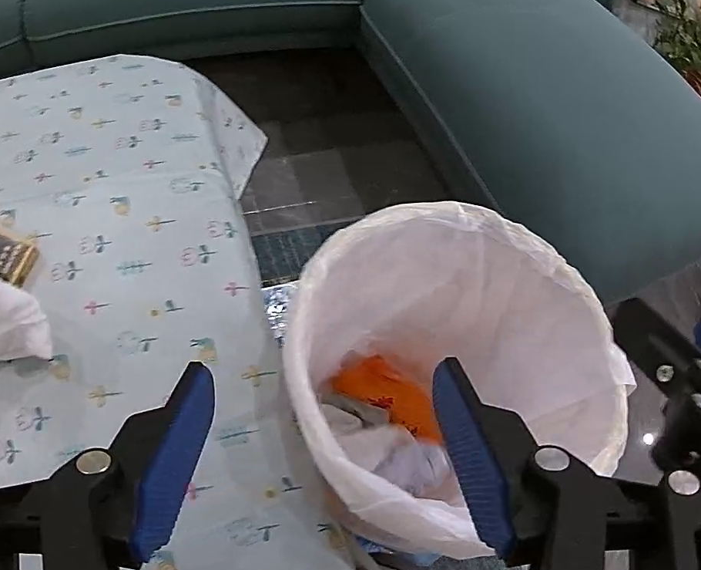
Pixel <50, 362> or pixel <196, 120>: which one is farther away from the camera?
(A) pixel <50, 362>
(B) pixel <196, 120>
B
Is it more than 800 millimeters from the camera to pixel <441, 221>?
(A) Yes
(B) No
B
Could you estimate how far pixel <233, 494> is from the camera?
(A) 128 millimeters
(B) 240 millimeters
B
Depth reading at pixel <397, 307>?
(A) 427 millimeters
(B) 99 millimeters
(C) 886 millimeters
(D) 206 millimeters
A
Work out how far pixel <63, 170> is from the camera's viewpoint.
(A) 192 millimeters
(B) 112 millimeters
(C) 326 millimeters
(D) 555 millimeters
C
Give the depth of pixel <96, 197> relative to the camera.
(A) 181 millimeters
(B) 103 millimeters
(C) 58 millimeters
(D) 320 millimeters
D
